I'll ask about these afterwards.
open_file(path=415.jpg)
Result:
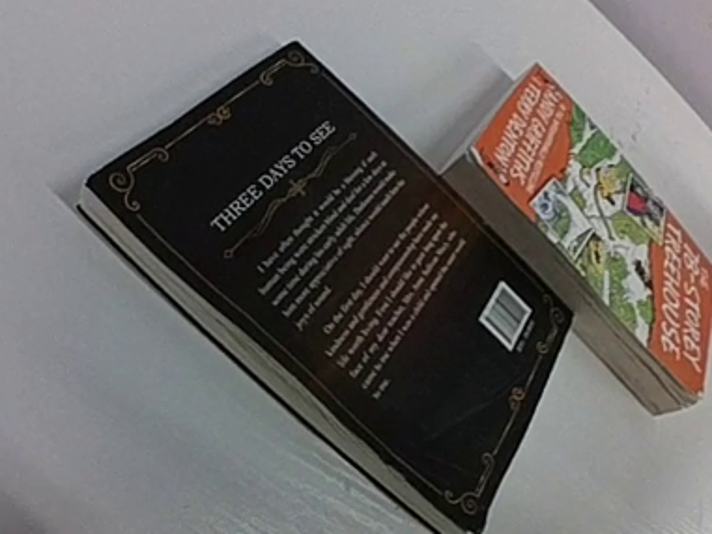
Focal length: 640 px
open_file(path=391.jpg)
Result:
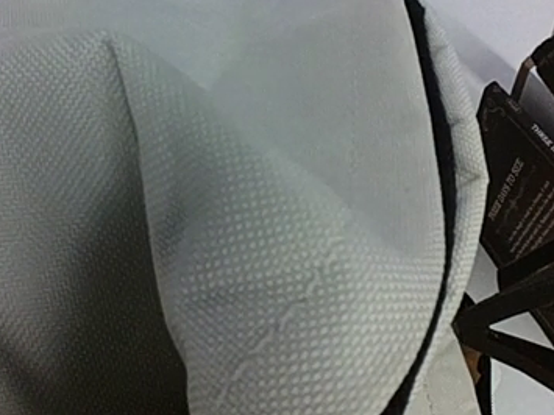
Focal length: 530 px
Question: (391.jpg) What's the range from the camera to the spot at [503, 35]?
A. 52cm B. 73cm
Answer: A

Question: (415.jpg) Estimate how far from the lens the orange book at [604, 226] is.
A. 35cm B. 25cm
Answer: A

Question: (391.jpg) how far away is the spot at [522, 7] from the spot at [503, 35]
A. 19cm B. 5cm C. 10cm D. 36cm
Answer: B

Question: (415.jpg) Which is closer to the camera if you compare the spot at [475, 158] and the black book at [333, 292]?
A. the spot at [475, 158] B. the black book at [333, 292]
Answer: B

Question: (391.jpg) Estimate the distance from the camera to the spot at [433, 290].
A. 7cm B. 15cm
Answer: A

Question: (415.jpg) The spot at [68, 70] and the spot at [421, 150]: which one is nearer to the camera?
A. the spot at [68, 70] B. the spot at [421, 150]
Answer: A

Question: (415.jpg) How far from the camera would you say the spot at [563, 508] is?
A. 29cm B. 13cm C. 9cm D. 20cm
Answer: A

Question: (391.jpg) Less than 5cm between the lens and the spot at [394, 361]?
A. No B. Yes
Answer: A

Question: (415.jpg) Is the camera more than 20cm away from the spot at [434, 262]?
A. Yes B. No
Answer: A

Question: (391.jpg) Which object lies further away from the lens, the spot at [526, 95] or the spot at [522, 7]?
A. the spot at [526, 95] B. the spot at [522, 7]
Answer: B

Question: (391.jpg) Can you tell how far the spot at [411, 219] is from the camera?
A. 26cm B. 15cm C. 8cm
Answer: C

